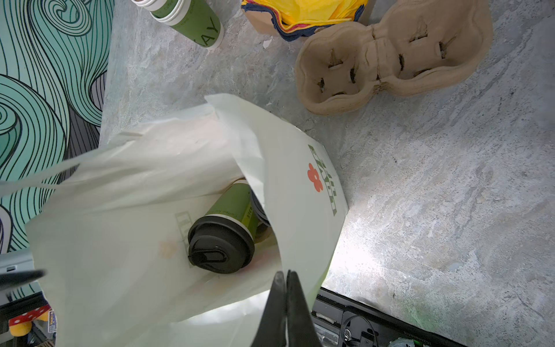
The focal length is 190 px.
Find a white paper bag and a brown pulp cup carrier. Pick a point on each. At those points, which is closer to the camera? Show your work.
White paper bag: pixel (122, 284), depth ≈ 19.6 cm
Brown pulp cup carrier: pixel (415, 53), depth ≈ 26.8 cm
Depths: 19.6 < 26.8
Closer: white paper bag
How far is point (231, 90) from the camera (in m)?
0.412
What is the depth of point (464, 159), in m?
0.268
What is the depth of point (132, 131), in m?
0.140
